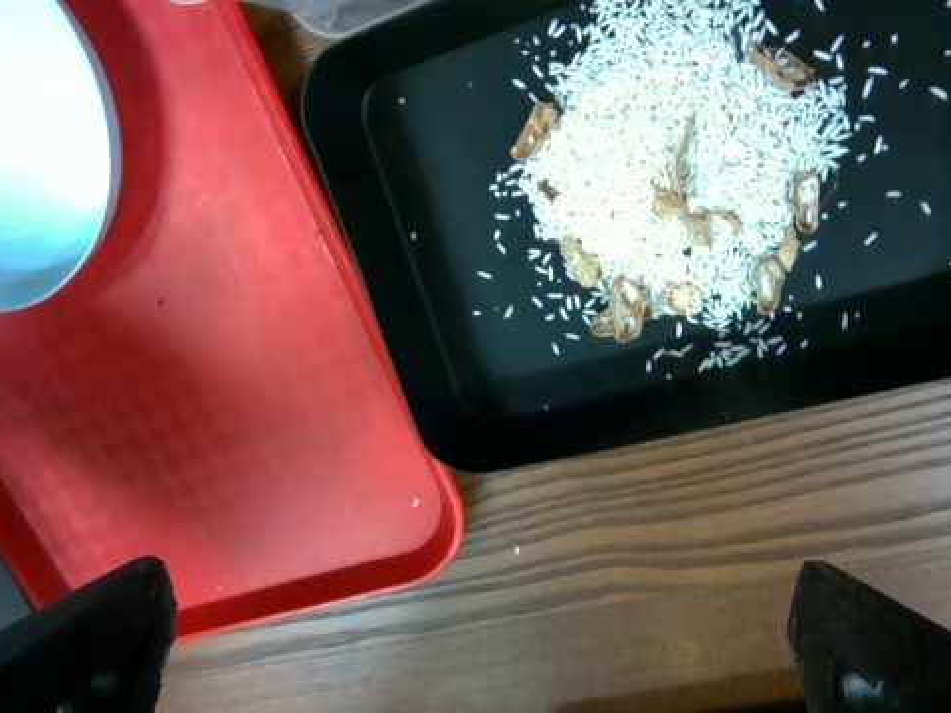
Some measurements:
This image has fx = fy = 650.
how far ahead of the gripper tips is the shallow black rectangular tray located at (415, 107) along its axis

about 22.6 cm

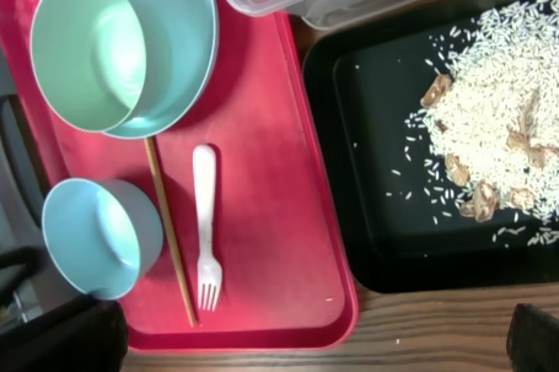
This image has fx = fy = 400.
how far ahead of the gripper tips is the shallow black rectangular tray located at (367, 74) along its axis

about 22.7 cm

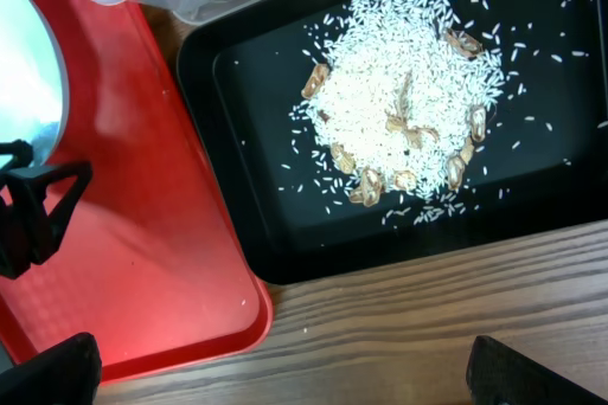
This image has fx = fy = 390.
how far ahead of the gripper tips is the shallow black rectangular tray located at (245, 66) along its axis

about 22.6 cm

